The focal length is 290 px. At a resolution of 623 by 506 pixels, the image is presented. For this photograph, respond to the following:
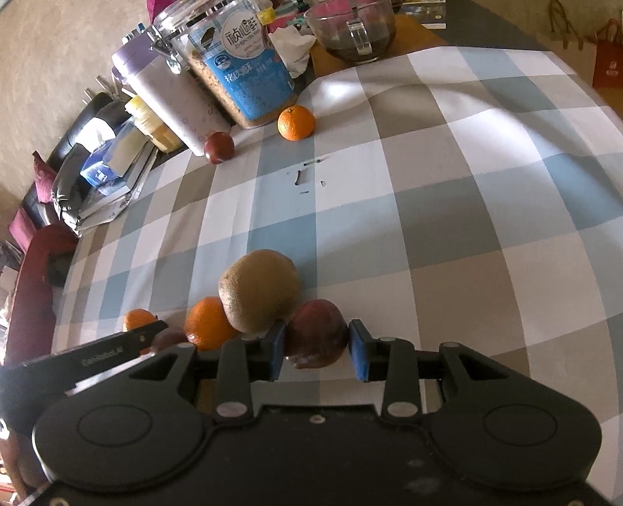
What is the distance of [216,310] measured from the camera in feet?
0.62

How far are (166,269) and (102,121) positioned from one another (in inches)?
13.83

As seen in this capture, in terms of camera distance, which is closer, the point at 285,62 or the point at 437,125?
the point at 437,125

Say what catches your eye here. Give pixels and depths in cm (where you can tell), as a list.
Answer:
- kiwi (259, 290): 17.0 cm
- glass bowl (350, 29)

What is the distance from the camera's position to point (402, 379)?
68 mm

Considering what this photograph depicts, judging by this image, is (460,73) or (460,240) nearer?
(460,240)

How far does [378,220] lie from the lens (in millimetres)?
207

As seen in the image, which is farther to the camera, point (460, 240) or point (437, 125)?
point (437, 125)

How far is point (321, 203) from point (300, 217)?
0.02 meters

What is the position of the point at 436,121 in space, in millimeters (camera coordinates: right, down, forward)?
(106, -121, 227)

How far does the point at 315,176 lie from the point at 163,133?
0.29 metres

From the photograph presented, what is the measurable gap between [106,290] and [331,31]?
0.43 metres

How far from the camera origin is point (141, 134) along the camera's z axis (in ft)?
1.46

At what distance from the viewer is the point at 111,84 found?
1.17 metres

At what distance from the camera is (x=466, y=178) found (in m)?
0.19

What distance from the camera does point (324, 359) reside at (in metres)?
0.13

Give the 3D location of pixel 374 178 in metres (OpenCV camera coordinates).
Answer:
(0.044, -0.062, 0.226)

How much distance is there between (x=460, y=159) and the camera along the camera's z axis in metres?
0.20
